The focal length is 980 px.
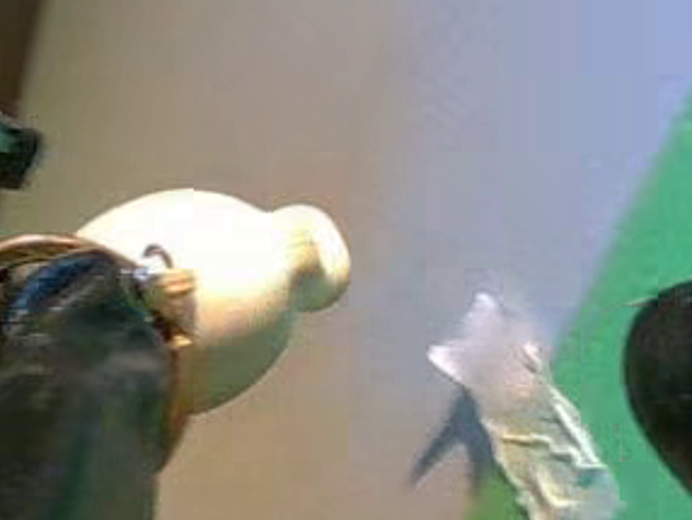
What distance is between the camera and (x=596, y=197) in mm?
214

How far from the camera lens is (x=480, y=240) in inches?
9.81

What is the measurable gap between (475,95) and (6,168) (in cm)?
13.2

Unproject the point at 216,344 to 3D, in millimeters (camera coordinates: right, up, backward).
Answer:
(-15, -10, -117)

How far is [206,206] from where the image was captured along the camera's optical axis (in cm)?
12.9

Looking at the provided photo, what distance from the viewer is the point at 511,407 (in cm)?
22.7

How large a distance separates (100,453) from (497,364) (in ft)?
0.563

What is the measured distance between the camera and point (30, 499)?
64 mm

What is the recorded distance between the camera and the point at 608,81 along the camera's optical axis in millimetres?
215

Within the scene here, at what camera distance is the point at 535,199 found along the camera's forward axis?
0.759ft

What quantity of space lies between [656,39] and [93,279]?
0.149m

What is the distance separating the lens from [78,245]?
0.332ft

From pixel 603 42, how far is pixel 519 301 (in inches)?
2.45

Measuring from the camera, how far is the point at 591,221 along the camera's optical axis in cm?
21.3

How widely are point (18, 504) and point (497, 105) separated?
0.668 ft

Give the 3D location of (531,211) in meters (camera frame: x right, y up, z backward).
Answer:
(0.044, 0.012, -0.232)

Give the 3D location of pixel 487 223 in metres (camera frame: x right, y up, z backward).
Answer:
(0.036, 0.010, -0.247)
